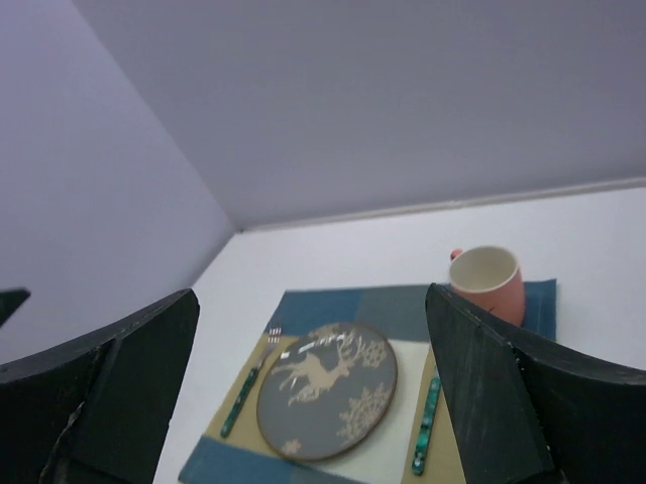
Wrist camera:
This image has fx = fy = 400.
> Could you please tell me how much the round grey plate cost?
I'm sorry, but I can't tell the plate's price from a photo.
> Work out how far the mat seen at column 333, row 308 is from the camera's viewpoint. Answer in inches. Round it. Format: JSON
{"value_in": 27}
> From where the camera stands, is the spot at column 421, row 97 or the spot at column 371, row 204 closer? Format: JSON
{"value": "spot at column 421, row 97"}
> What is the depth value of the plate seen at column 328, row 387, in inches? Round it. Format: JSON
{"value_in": 22}
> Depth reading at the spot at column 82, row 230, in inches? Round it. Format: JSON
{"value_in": 32}
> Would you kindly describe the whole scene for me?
A place setting is laid out on a white surface, with a grey plate decorated with a pale deer on a blue, tan and white mat. A fork with a dark green handle lies to the left of the plate, a green-handled utensil lies to the right, and a pink mug stands towards the back. Two dark gripper fingers reach in from the sides of the view.
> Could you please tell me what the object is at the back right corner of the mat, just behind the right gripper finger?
It is a pink mug with a pale interior.
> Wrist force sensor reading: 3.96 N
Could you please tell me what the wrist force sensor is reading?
It reads 3.96 N.
